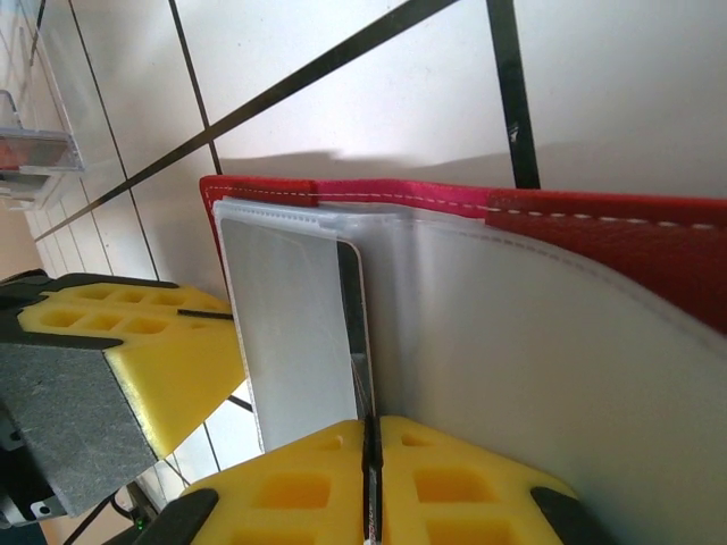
Prompt: Is the gripper lined up with the grey card at (290, 342) to within 10 mm?
Response: No

Prompt: The grey card at (290, 342) — how far ahead of the fingertips along the approach axis in millimetres?
Response: ~23 mm

